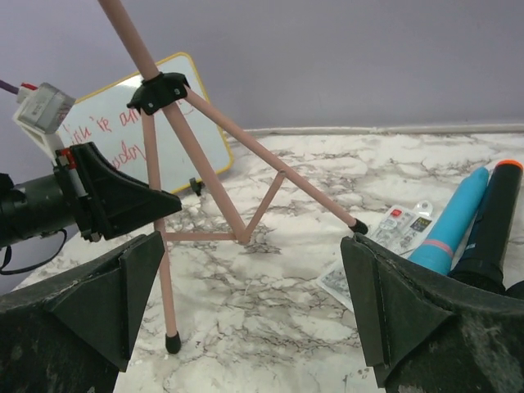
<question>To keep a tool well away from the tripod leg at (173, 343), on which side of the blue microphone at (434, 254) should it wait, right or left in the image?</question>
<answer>right</answer>
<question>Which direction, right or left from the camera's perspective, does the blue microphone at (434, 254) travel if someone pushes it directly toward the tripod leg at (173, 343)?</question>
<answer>left</answer>
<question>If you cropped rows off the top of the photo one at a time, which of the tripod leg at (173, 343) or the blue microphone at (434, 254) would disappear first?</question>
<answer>the blue microphone</answer>
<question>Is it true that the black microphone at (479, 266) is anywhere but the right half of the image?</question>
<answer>no</answer>
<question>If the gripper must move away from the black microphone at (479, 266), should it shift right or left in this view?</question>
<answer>left</answer>
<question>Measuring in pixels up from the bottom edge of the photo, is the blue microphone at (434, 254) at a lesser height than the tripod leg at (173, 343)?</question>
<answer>no</answer>
